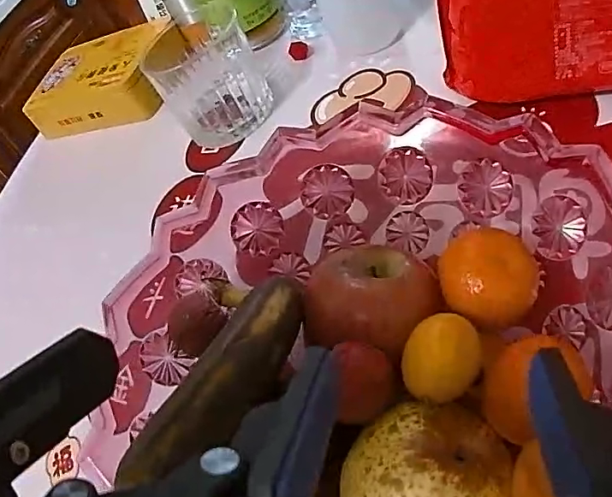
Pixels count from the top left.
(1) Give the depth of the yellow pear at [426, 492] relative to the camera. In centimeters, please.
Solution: 15.7cm
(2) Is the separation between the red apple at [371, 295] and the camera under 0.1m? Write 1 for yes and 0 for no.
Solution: 0
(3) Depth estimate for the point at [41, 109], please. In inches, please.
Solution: 20.0in
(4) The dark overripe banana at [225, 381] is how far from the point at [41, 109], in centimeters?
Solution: 45.8cm
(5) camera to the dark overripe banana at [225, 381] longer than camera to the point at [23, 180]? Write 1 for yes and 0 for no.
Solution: 0
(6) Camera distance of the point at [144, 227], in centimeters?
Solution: 39.3cm
